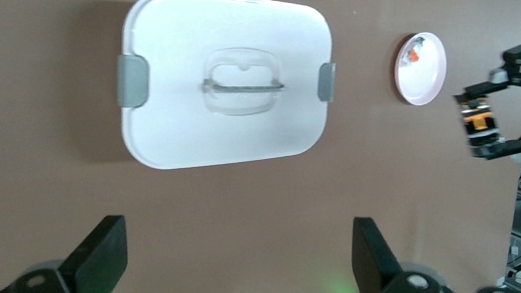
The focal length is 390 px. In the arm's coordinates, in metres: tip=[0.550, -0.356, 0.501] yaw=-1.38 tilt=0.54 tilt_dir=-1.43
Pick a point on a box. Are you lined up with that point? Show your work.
Box: pixel (224, 78)
Going straight down, the gripper lands at: (89, 103)
Offset right in the picture ≈ 0.160 m
Offset up in the picture ≈ 0.038 m
Picture right, in the arm's axes = (cos(yaw), sin(yaw)) = (cos(-1.38), sin(-1.38)) = (0.190, -0.982)
Picture up, in the arm's axes = (-sin(yaw), cos(yaw)) = (0.982, 0.190)
Move = offset right × picture right + offset up × picture up = 0.160 × (0.190, -0.982) + 0.038 × (0.982, 0.190) = (0.068, -0.150) m
Goal = tip + move = (0.550, -0.356) + (0.068, -0.150) = (0.618, -0.506) m
Distance to move = √(0.068² + (-0.150)²) = 0.165 m
Lined up (within 0.02 m)? 0.165 ≥ 0.02, so no
